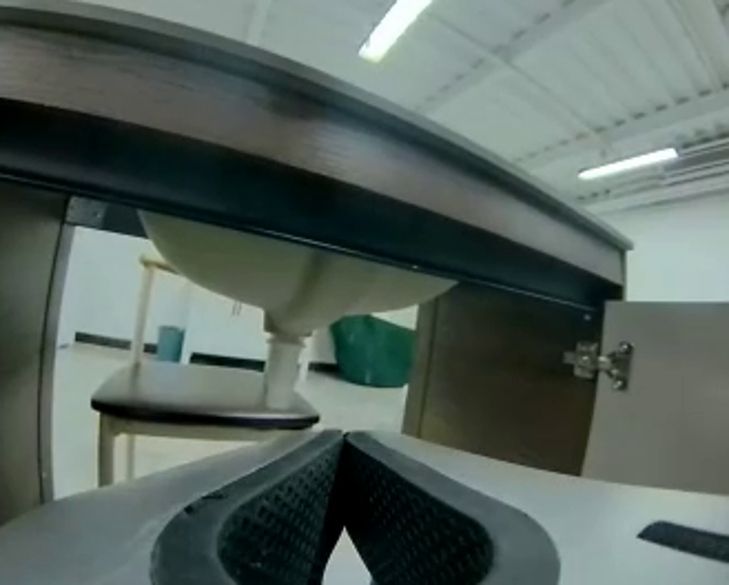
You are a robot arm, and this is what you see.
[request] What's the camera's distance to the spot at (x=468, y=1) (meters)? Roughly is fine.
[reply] 1.87 m
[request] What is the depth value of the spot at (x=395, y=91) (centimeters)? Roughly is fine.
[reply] 306 cm
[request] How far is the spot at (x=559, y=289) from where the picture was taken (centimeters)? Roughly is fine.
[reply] 35 cm
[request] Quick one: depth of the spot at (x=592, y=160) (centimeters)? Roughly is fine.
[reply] 354 cm
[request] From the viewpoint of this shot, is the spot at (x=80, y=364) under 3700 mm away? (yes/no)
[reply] yes
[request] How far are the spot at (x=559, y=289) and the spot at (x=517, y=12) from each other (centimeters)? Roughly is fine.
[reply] 271 cm
